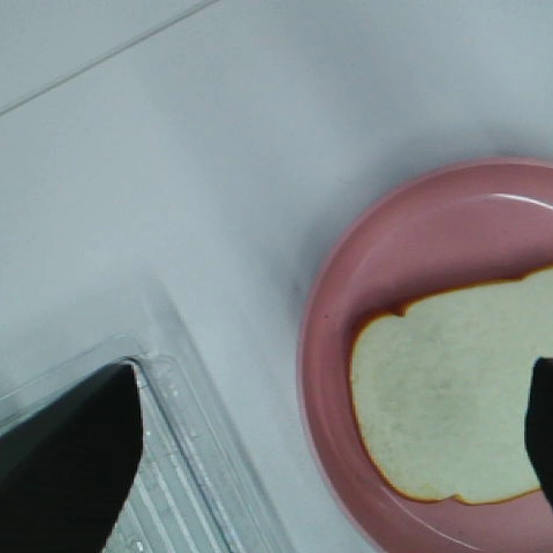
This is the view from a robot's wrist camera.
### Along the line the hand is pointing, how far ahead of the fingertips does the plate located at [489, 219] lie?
In the pointing direction, the distance still to close between the jaws and the plate located at [489, 219] is 7.2 in.

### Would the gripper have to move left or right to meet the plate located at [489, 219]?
Relative to the end effector, the plate located at [489, 219] falls on the right.

